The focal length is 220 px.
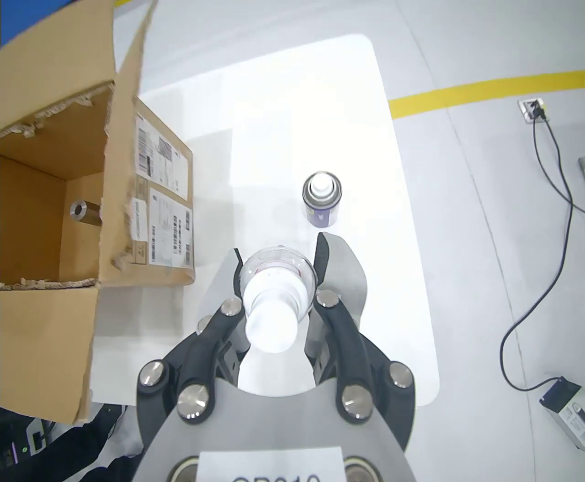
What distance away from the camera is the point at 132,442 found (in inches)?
36.55

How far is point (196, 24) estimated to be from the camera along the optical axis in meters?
1.260

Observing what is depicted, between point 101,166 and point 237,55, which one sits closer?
point 101,166

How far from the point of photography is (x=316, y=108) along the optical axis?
365 millimetres

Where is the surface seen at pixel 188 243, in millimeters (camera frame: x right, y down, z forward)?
(-159, 9, 358)

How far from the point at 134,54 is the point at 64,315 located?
0.834 feet

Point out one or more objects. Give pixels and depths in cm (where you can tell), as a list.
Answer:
- box (50, 150): 33.5 cm
- spray can (321, 198): 24.1 cm
- clear bottle (273, 316)
- worktop (283, 114): 37.4 cm

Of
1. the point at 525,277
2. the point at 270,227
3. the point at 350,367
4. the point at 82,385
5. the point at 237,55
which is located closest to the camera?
the point at 350,367

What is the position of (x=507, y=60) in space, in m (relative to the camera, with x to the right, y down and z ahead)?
(1.074, -0.865, 0.927)

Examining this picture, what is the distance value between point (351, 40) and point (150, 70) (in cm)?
142.7

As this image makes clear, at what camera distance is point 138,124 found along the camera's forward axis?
0.889 ft

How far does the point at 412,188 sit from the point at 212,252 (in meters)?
0.796

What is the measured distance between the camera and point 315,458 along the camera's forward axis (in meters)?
0.048

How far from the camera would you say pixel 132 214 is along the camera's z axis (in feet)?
0.819

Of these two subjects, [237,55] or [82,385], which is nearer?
[82,385]

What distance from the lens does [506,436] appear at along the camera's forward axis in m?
0.658

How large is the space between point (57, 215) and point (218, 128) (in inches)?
14.55

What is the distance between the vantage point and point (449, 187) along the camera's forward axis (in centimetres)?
80.9
